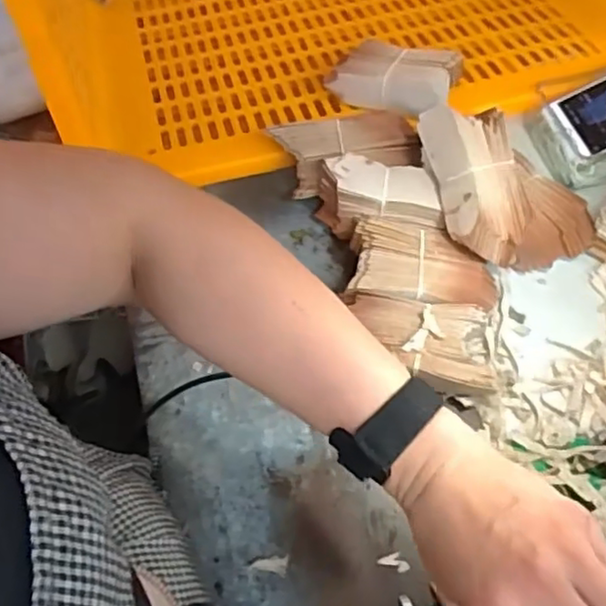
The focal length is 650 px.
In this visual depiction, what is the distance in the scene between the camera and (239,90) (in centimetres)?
67.8

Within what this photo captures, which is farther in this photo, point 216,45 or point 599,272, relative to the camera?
point 216,45

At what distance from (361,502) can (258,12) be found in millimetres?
595

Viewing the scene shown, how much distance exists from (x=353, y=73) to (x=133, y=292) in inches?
14.55

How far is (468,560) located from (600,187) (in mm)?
447

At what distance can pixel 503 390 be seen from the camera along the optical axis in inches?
20.10

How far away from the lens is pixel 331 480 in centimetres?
48.6

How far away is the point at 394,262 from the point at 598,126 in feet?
0.797

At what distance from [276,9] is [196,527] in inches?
23.82

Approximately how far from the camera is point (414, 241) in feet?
1.755

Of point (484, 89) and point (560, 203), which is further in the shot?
point (484, 89)

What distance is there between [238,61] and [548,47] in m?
0.334

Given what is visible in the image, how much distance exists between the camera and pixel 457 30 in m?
0.720

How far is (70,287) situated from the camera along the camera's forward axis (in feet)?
1.005

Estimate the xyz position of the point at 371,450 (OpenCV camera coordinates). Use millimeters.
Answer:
(33, 72, 314)

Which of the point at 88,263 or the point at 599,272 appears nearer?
the point at 88,263

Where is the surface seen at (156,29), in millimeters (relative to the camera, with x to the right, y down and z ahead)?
(-174, -324, 769)

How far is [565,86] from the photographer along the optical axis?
62.7 centimetres

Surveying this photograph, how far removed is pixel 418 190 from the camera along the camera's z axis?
0.540 meters

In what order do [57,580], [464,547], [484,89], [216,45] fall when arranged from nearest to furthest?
1. [57,580]
2. [464,547]
3. [484,89]
4. [216,45]

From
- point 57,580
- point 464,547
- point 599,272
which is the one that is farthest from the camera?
point 599,272

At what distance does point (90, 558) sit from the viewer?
0.745ft

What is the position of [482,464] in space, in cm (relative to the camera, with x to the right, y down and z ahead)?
(8.6, 7.7, 31.0)
